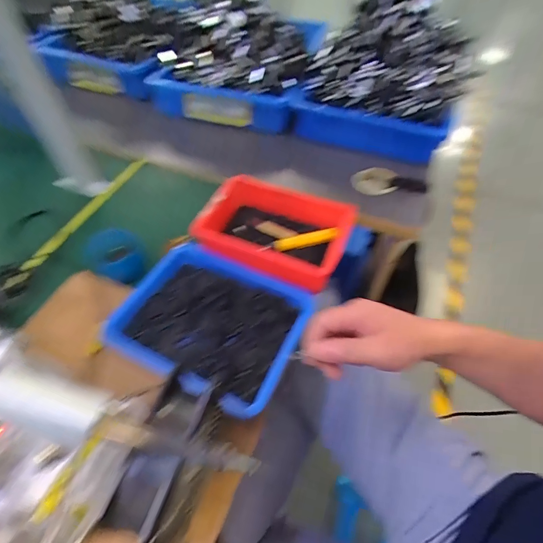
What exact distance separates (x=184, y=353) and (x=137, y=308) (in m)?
0.089

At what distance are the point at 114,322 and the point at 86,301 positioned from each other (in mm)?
59

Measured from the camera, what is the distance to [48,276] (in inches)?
19.38

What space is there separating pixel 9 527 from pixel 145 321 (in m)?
0.216

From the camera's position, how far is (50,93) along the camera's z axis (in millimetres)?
483

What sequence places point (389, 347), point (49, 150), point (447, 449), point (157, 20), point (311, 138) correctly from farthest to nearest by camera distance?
point (157, 20) → point (311, 138) → point (49, 150) → point (447, 449) → point (389, 347)

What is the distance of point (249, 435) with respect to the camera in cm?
37.4

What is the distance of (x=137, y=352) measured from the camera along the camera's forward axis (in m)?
0.393

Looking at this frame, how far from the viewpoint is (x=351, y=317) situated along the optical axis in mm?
344

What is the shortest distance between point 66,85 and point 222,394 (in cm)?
90.6

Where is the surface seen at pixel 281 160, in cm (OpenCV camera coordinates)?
(2.2, -24.6, 75.7)

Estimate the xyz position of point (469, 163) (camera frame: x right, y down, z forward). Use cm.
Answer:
(105.3, -57.2, 182.4)

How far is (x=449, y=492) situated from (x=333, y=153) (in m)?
0.575

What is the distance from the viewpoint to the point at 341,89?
65.4 cm

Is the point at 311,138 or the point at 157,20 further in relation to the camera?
the point at 157,20

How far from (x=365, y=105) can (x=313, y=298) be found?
396mm

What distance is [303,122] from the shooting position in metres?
0.644

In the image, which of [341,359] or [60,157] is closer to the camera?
[341,359]

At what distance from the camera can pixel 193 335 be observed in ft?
1.376

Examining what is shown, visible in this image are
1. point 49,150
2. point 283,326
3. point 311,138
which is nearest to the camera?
point 283,326

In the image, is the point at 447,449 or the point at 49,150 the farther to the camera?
the point at 49,150

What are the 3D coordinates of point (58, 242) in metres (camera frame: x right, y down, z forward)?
(-0.326, -0.045, 0.524)

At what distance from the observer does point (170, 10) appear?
0.733 metres
